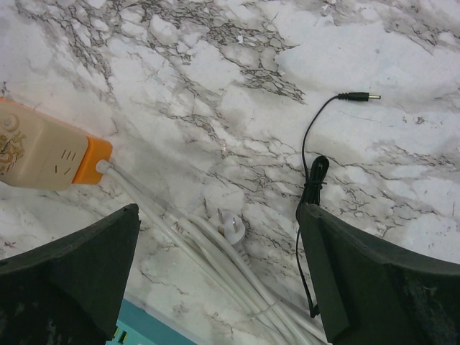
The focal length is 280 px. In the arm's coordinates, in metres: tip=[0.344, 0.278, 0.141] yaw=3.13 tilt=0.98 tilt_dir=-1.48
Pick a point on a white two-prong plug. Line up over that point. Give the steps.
White two-prong plug: at (228, 224)
Where the gripper would land: (247, 207)
Offset right in the picture ≈ -0.014 m
Offset up in the picture ≈ -0.014 m
Picture right, in the arm's axes = (cos(yaw), sin(yaw)) = (cos(3.13), sin(3.13)) = (-1.000, 0.012)
Picture up, in the arm's axes = (-sin(yaw), cos(yaw)) = (-0.012, -1.000)
Move = offset right * picture right + offset up * picture up = -0.014 * (-1.000, 0.012) + (-0.014) * (-0.012, -1.000) = (0.014, 0.014) m
Goal = tip + move = (0.344, 0.278) + (0.014, 0.014) = (0.358, 0.292) m
Distance to move = sqrt(0.014^2 + 0.014^2) = 0.01980 m
Lined up already (within 0.02 m)? 0.01980 < 0.02, so yes
